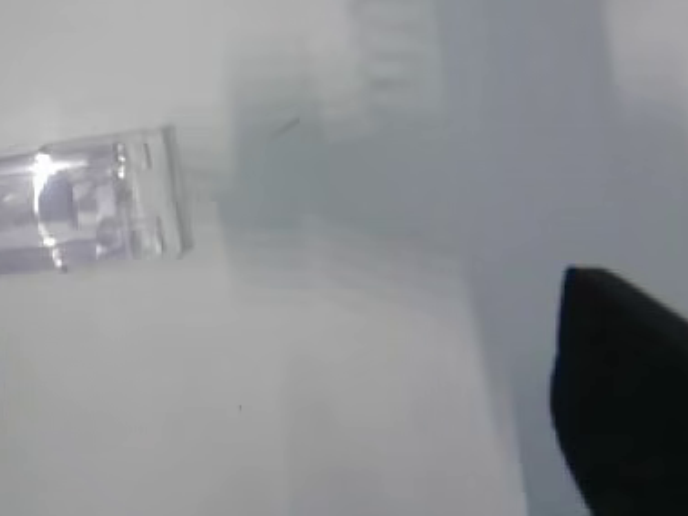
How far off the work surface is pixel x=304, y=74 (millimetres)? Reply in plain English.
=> Relative to the work surface, the height of pixel x=304, y=74 is 0 mm.
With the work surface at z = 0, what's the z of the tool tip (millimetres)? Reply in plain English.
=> The fingertips are 139 mm off the work surface.
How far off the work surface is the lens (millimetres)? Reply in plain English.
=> The lens's height over the work surface is 258 mm.
